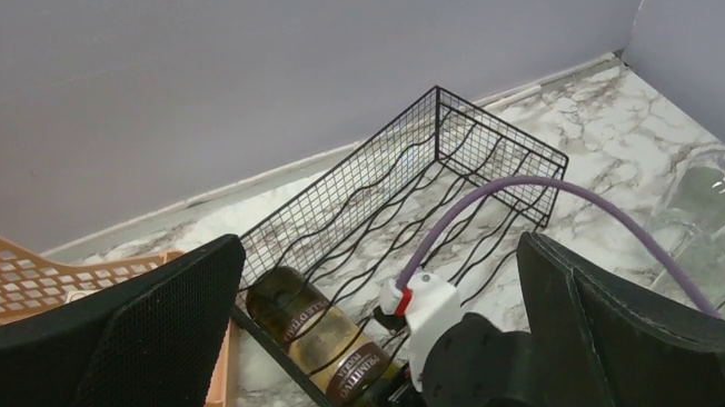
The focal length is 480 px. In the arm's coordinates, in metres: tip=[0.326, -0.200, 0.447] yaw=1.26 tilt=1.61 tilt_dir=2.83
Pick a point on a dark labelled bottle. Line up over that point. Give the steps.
Dark labelled bottle: pixel (334, 349)
Going straight down, the gripper lands: below the picture
Error right in the picture ≈ -0.060 m
Error up in the picture ≈ 0.113 m
Picture right, in the arm's axes = (cos(yaw), sin(yaw)) = (cos(1.26), sin(1.26)) = (0.306, 0.952)
Picture up, in the arm's axes = (-sin(yaw), cos(yaw)) = (-0.952, 0.306)
Move = error right × picture right + error up × picture up = -0.060 × (0.306, 0.952) + 0.113 × (-0.952, 0.306) = (-0.126, -0.023) m
New position = tip + move = (0.326, -0.200) + (-0.126, -0.023) = (0.200, -0.223) m
Length of the move = √((-0.126)² + (-0.023)²) = 0.128 m
Lined up before the move (within 0.02 m)? 0.128 ≥ 0.02, so no
